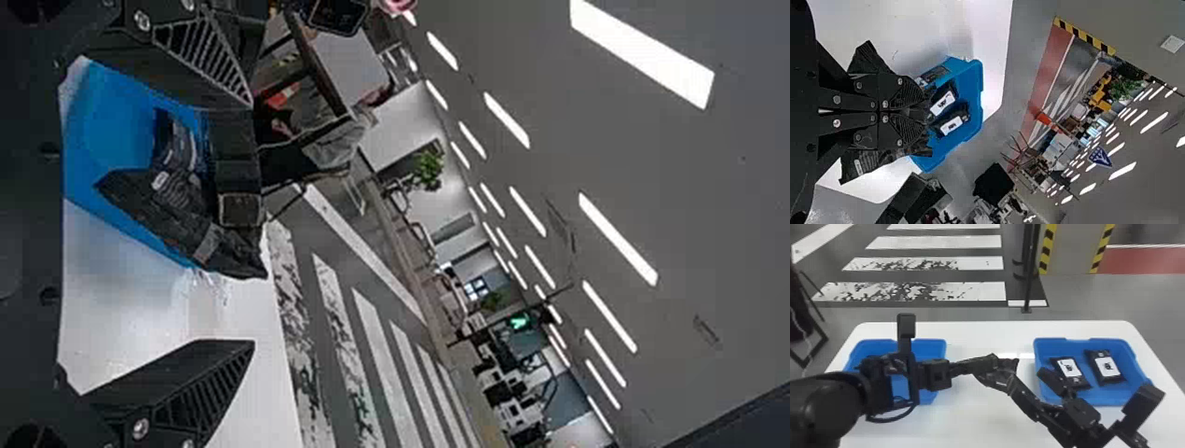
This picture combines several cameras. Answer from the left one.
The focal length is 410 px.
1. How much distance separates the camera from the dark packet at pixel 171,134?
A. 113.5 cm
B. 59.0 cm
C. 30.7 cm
B.
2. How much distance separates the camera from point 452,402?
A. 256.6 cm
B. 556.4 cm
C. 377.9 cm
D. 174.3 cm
B.
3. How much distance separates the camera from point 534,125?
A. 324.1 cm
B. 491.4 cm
B.
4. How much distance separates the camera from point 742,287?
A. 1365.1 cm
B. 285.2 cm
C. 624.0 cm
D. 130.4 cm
B.
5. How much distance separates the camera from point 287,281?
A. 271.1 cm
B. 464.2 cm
A.
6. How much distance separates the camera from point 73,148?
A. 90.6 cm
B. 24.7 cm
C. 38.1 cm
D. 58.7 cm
C.
